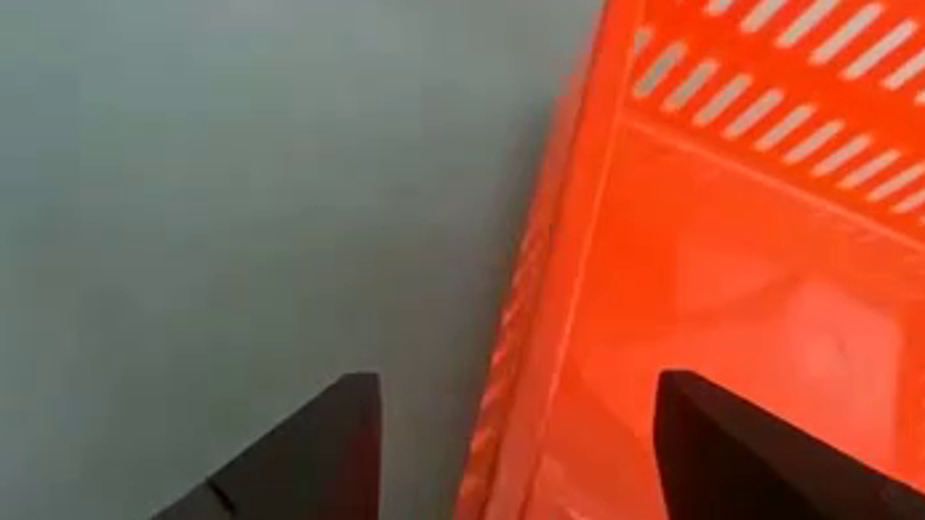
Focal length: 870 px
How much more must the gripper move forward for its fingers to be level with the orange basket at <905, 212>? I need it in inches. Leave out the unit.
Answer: 3.3
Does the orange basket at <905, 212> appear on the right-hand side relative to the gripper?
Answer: yes
